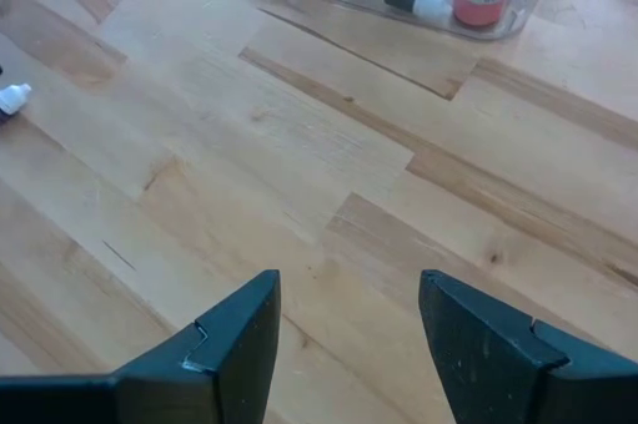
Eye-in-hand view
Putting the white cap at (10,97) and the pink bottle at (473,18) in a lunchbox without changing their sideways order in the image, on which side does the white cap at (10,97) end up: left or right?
left

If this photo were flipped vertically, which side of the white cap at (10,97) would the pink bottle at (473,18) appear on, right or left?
right

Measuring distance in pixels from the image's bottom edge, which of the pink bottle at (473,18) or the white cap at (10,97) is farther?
the pink bottle

